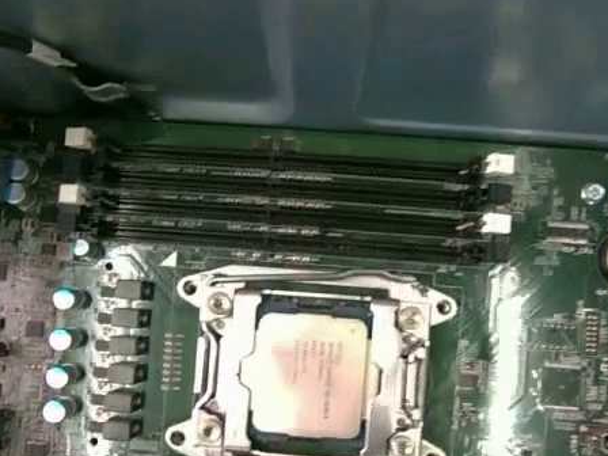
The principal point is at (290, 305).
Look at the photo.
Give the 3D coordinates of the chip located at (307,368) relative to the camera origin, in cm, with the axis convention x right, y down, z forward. (0.6, 2.3, 19.3)
